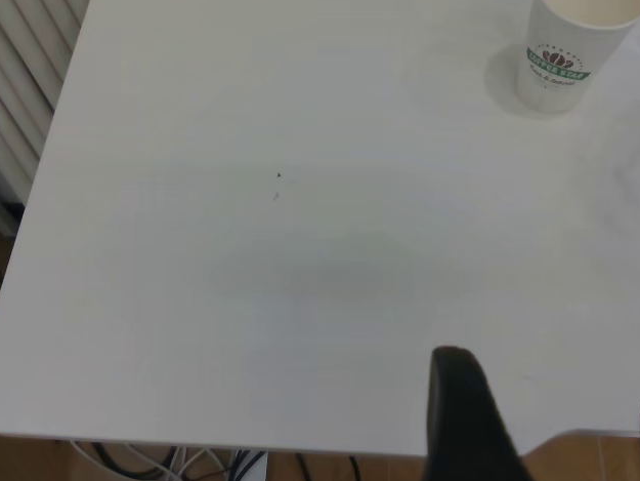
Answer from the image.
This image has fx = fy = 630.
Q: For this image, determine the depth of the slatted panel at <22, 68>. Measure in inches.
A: about 33.0in
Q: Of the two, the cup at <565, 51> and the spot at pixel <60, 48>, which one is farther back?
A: the spot at pixel <60, 48>
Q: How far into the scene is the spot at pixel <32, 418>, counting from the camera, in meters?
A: about 0.481m
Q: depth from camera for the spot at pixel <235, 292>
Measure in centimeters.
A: about 52.1cm
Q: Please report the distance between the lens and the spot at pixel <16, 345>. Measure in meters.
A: about 0.507m
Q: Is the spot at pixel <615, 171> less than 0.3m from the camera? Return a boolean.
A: false
